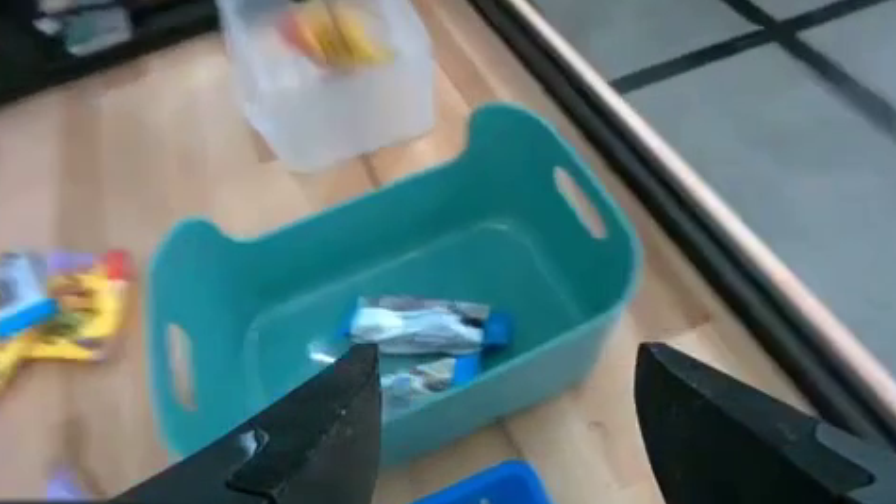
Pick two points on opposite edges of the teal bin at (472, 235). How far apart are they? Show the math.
True size: about 20.6 cm
Edges: (154, 394), (623, 215)
Size in the image = sqrt((623 - 154)^2 + (394 - 215)^2) = 502 px
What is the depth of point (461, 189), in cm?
34.6
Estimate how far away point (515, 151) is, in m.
0.327
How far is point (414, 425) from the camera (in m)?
0.240
